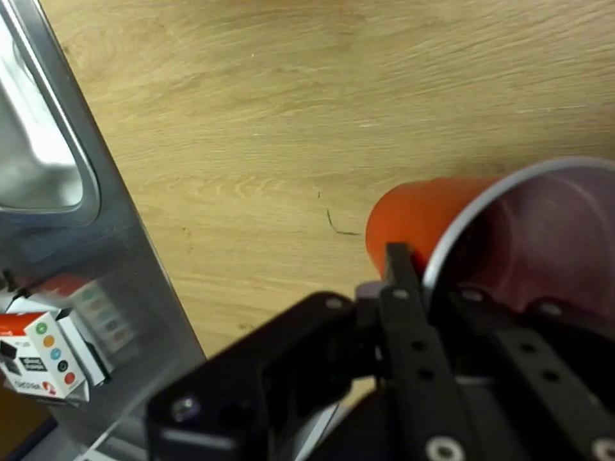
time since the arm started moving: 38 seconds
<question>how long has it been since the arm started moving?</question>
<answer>38 seconds</answer>
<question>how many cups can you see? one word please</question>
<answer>one</answer>
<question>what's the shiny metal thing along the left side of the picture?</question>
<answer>a metal sink</answer>
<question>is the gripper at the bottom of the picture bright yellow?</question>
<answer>no, the gripper is black.</answer>
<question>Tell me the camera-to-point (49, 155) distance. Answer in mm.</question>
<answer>721</answer>
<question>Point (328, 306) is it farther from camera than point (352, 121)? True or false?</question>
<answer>False.</answer>
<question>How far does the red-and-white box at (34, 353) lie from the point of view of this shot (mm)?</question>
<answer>988</answer>
